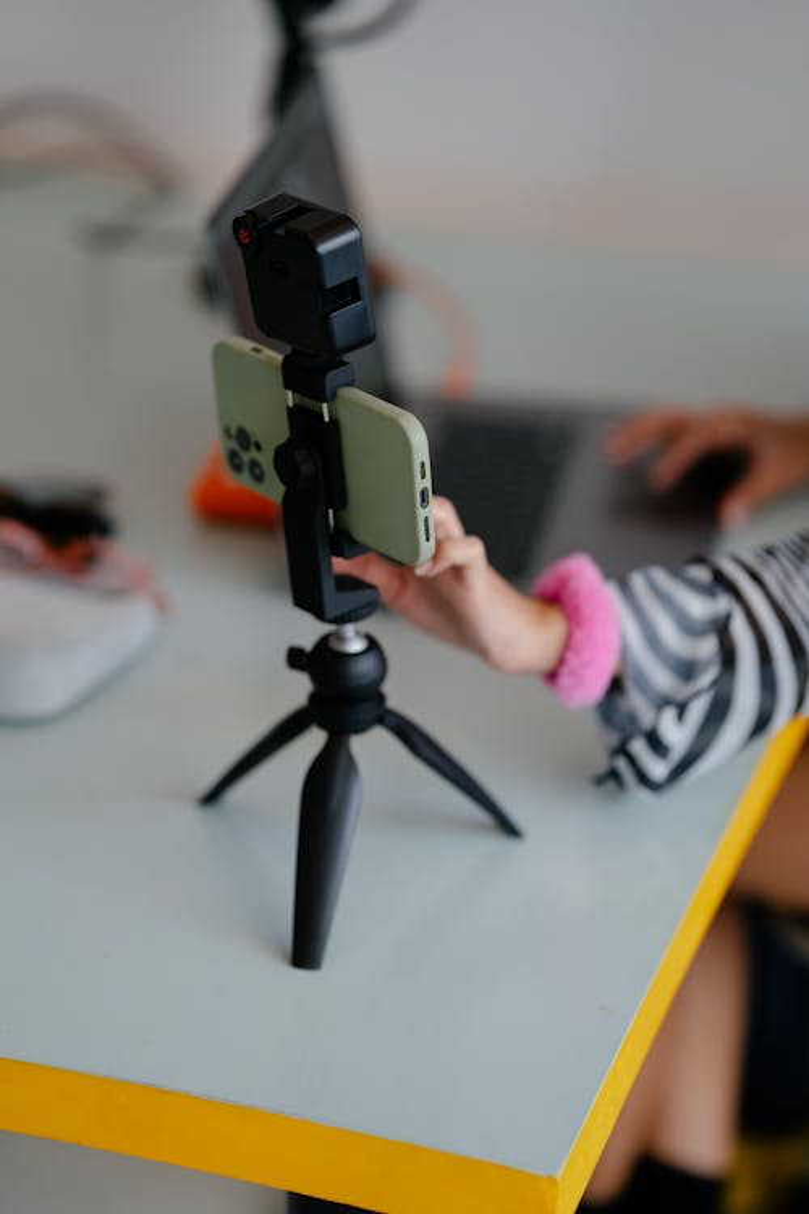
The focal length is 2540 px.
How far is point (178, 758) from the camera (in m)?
1.136
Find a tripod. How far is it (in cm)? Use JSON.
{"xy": [311, 499], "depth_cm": 95.4}
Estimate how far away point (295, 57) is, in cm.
159.7
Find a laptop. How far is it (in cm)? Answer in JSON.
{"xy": [479, 439], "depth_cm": 143.7}
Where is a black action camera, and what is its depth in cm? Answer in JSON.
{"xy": [306, 275], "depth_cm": 90.1}
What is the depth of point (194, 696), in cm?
118.5
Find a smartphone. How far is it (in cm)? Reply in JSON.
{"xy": [361, 447], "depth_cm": 93.5}
